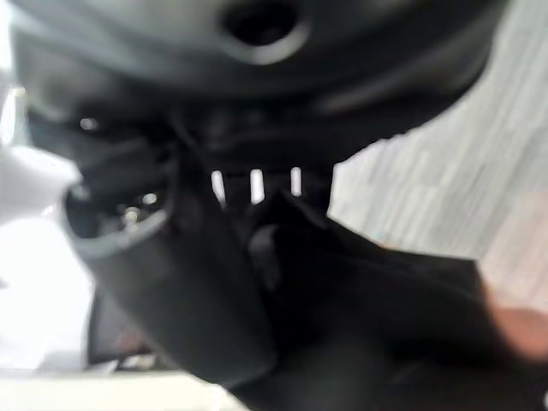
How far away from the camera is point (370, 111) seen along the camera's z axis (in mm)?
64

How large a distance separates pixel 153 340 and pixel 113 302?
0.02 meters

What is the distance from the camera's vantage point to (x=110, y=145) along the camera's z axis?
6.8 centimetres

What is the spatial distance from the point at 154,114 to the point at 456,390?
5.88 inches

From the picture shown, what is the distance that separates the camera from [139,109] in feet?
0.20

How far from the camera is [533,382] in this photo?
0.10 meters

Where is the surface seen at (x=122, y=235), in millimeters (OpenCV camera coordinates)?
(-37, 5, 65)

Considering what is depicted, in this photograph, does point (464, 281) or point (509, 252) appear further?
point (509, 252)

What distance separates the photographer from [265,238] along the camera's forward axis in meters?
0.12

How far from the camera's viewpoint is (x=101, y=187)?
0.229 feet

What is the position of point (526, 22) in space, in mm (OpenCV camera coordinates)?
(671, -508, 669)

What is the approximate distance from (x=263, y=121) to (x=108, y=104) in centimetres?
3.6

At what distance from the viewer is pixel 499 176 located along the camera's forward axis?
69.3cm

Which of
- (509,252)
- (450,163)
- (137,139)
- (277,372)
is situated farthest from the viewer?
(450,163)

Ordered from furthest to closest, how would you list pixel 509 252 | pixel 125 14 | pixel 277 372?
pixel 509 252, pixel 277 372, pixel 125 14

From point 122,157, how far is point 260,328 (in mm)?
71

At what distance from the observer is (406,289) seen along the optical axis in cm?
11.2

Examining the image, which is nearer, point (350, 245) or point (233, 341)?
point (233, 341)

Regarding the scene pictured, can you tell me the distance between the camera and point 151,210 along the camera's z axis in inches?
2.76

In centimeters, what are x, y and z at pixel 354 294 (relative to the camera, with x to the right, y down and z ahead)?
(3.5, 3.5, 11.1)

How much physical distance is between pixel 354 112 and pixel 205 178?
0.04 m

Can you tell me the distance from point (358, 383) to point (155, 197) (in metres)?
0.11
